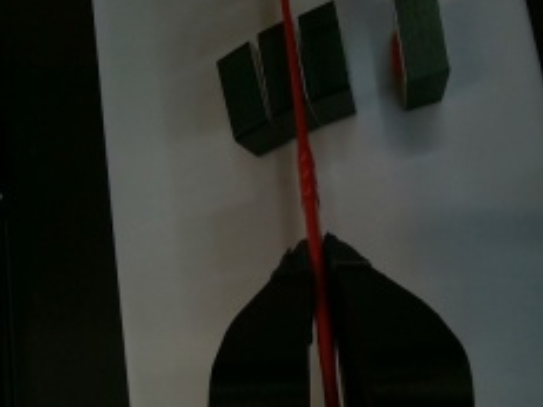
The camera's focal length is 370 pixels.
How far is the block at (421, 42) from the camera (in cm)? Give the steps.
Actual size: about 1.9 cm
Edge pixels: (400, 45), (442, 40)
Size in pixels = sqrt((442 - 400)^2 + (45 - 40)^2) = 42 px
Distance from the camera = focal length * actual size / size in pixels = 370 * 1.9 / 42 = 16.7 cm
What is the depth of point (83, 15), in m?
0.27
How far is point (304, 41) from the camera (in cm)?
18.5
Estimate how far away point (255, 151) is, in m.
0.22
